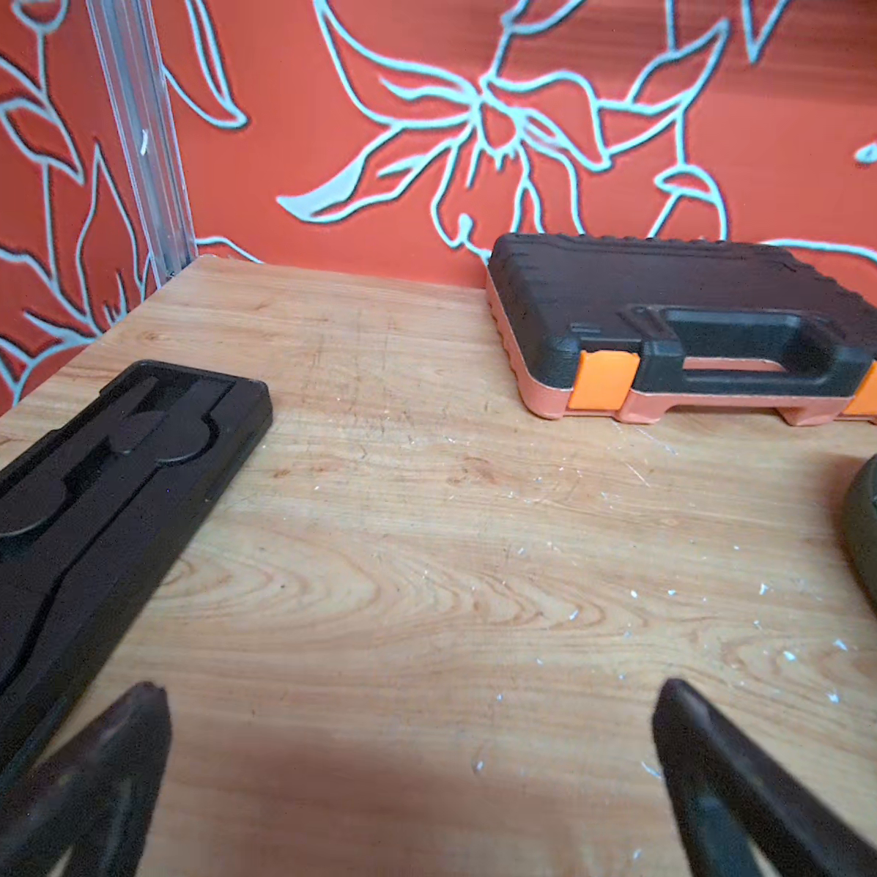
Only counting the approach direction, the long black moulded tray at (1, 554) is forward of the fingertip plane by 98 mm.
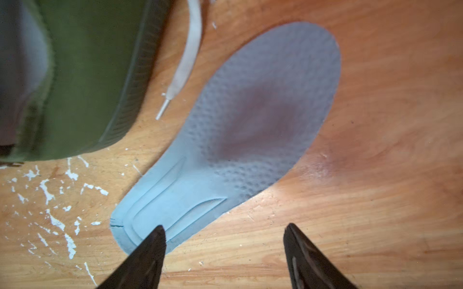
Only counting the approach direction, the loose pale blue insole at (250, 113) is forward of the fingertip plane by 54 mm.
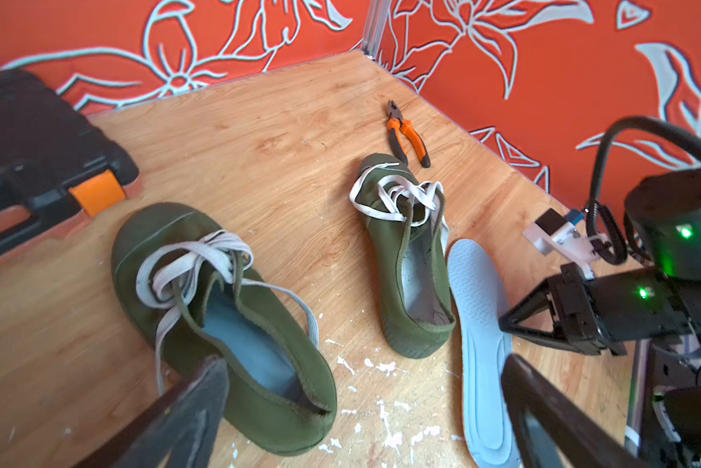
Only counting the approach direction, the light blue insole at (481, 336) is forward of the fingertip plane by 165 mm.
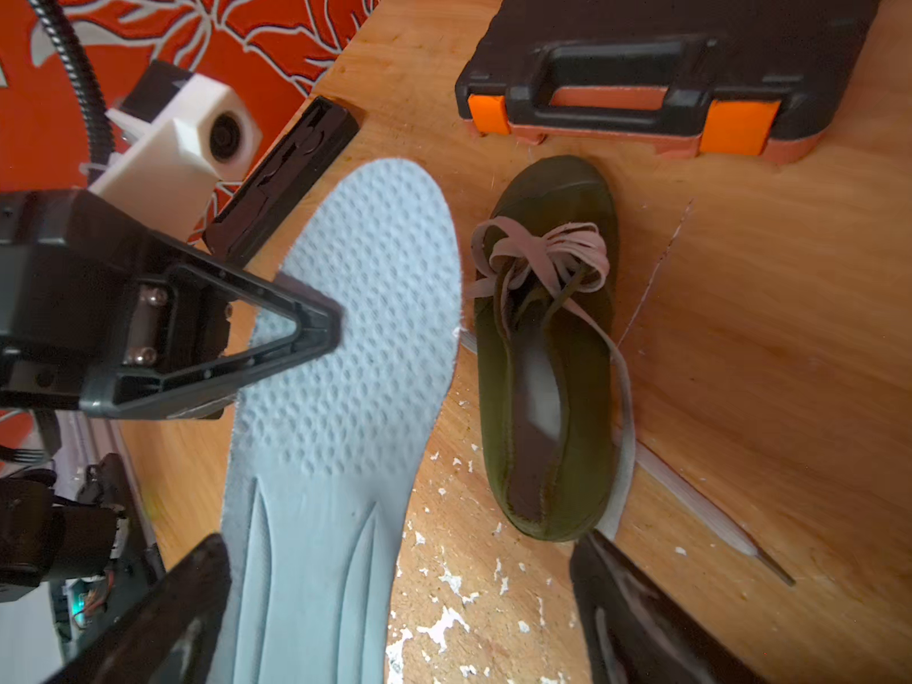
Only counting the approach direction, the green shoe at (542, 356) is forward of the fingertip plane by 145 mm.
